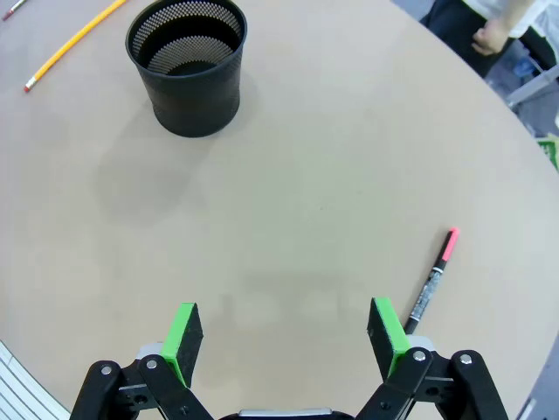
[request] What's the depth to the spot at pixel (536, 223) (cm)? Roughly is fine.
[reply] Approx. 32 cm.
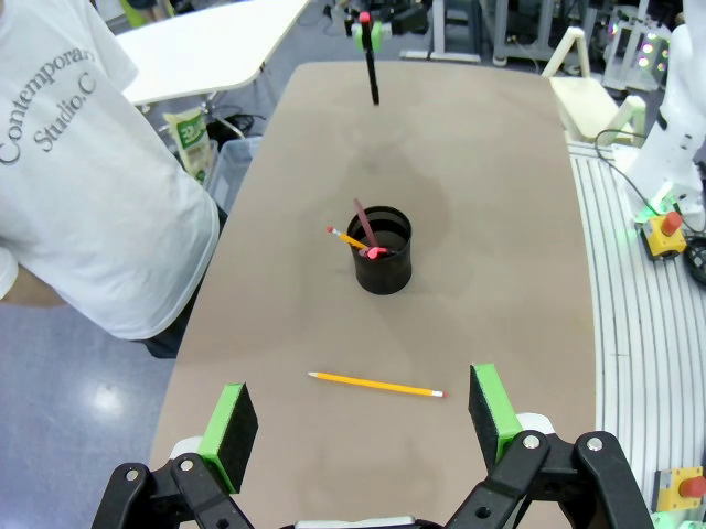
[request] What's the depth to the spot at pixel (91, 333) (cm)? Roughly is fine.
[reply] Approx. 170 cm.
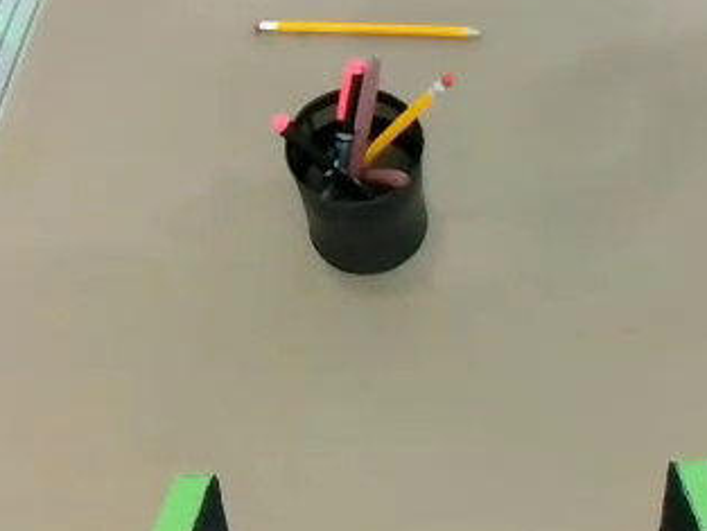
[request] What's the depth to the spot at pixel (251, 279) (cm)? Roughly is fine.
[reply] Approx. 56 cm.
